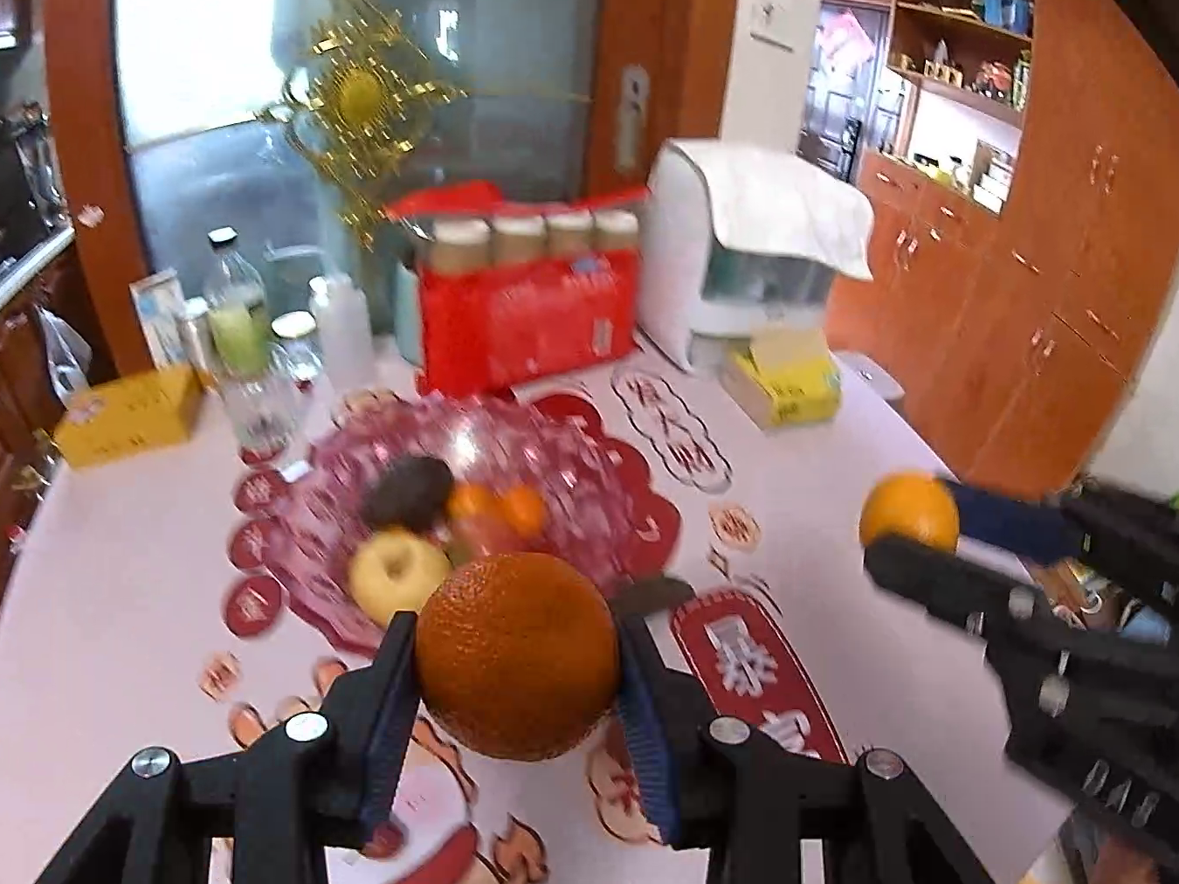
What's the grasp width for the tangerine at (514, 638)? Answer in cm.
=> about 3.9 cm
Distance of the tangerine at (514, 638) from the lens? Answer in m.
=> about 0.095 m
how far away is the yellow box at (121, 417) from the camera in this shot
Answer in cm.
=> about 49.1 cm
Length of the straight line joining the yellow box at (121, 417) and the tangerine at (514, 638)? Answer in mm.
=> about 602 mm
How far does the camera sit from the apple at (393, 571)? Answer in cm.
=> about 35.3 cm
